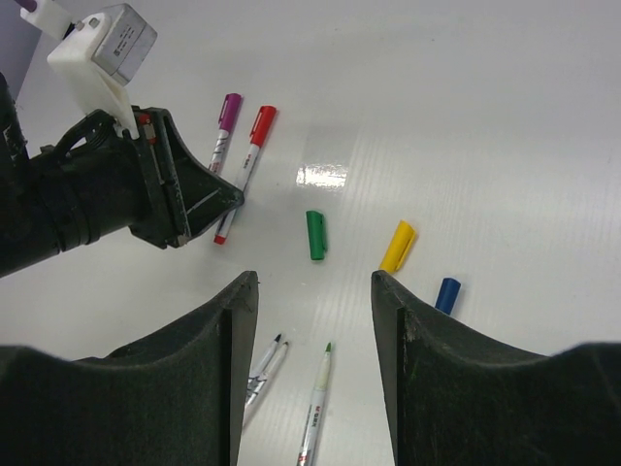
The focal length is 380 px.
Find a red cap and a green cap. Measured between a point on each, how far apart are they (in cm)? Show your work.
Red cap: pixel (266, 114), depth: about 36.5 cm
Green cap: pixel (315, 222), depth: about 31.7 cm
Difference across the image: about 11.6 cm
Depth difference = 36.5 - 31.7 = 4.8 cm
Total distance = sqrt(difference across the image^2 + depth difference^2) = sqrt(11.6^2 + 4.8^2) = 12.6 cm
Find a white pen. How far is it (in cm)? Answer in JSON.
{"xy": [268, 374], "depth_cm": 30.9}
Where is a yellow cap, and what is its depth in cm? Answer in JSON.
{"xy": [404, 237], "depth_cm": 28.4}
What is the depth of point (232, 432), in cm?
10.1
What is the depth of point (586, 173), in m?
0.252
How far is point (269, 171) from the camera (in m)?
0.359
